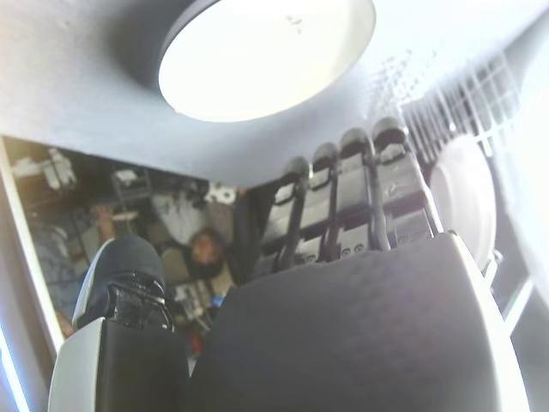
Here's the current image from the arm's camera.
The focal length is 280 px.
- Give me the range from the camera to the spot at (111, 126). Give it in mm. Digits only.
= 307
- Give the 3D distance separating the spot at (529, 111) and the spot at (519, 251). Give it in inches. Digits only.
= 12.2
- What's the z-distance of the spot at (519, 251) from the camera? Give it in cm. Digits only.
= 62.8
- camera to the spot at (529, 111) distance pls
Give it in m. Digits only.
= 0.492
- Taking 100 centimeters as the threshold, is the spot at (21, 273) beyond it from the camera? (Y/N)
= N.
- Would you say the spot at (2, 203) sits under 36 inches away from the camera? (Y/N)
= Y.
